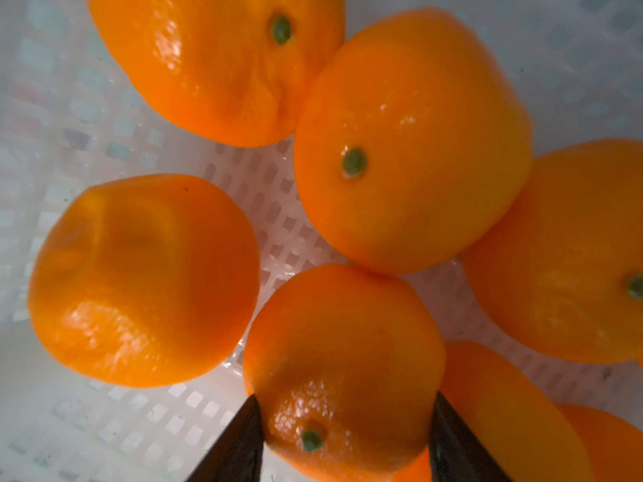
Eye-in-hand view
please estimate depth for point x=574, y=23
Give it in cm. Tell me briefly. The distance from the camera to point x=574, y=23 is 8.4 cm.
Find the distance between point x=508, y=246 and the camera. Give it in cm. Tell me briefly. Point x=508, y=246 appears at a camera distance of 8.7 cm.
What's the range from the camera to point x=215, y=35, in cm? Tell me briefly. Looking through the camera, point x=215, y=35 is about 6.9 cm away.
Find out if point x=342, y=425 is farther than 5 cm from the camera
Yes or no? yes
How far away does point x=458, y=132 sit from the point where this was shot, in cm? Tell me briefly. Relative to the camera, point x=458, y=132 sits at a depth of 6.4 cm.
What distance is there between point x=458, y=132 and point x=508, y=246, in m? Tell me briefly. Going straight from point x=458, y=132 to point x=508, y=246 covers 0.046 m.
